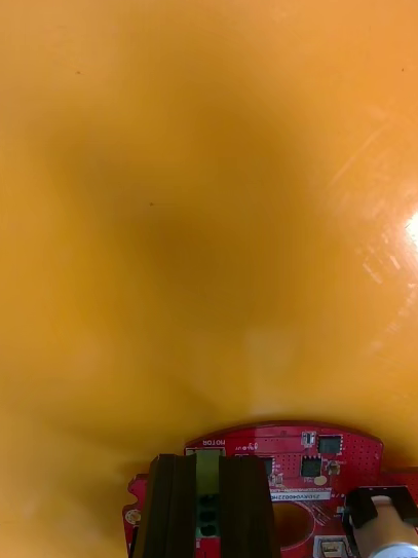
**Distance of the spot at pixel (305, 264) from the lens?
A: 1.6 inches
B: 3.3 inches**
B

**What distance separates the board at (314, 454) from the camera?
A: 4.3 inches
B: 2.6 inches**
A

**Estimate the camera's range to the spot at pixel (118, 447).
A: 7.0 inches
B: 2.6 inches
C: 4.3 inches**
C

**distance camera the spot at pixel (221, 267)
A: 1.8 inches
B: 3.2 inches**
B

